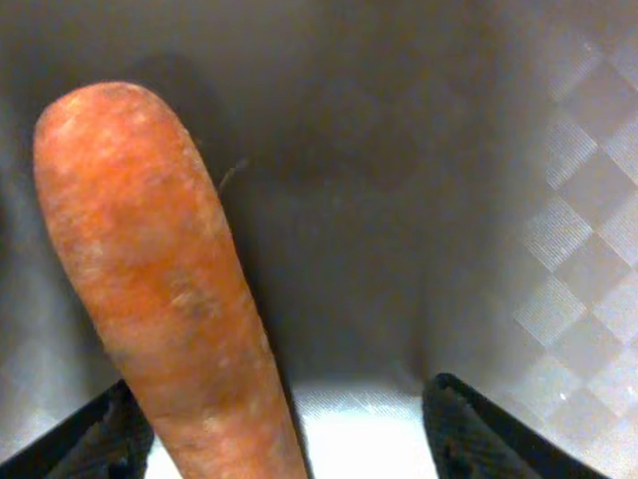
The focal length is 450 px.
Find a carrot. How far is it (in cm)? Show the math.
Position in the image: (136, 225)
Endpoints: (96, 326), (240, 270)
Size in the image = sqrt((240 - 96)^2 + (326 - 270)^2) = 155 px
True size ≈ 2.4 cm
Depth = focal length * true size / size in the image = 450 * 2.4 / 155 = 7.0 cm
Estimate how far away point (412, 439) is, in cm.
10.3
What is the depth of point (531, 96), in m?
0.089
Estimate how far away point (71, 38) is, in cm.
8.7
